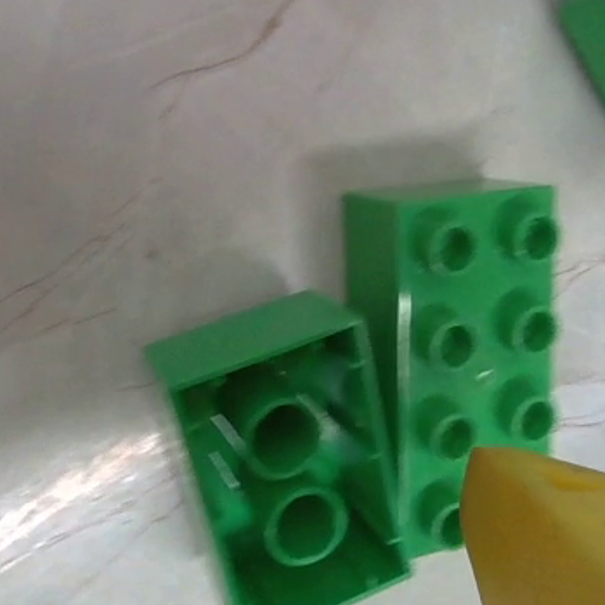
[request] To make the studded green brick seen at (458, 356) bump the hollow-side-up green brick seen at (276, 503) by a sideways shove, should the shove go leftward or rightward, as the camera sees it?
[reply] leftward
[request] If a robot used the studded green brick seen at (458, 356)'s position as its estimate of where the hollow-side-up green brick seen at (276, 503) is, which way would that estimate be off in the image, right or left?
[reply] right
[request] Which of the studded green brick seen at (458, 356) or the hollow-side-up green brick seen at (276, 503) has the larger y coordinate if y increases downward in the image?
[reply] the hollow-side-up green brick
